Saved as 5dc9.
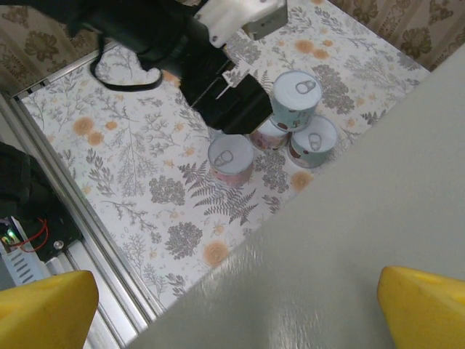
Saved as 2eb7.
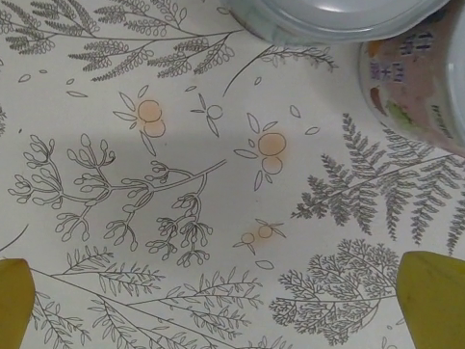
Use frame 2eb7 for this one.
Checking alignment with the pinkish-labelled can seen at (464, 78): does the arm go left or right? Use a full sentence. Measured against the claw, the pinkish-labelled can seen at (464, 78) lies right.
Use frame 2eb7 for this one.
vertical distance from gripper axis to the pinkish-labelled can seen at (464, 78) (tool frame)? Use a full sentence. The TCP, moving up or down in the tool frame to center on the pinkish-labelled can seen at (464, 78), needs to go 0.040 meters up.
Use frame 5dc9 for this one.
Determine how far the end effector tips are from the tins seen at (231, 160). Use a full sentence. Measured from the fingertips, the tins seen at (231, 160) are 0.368 meters away.
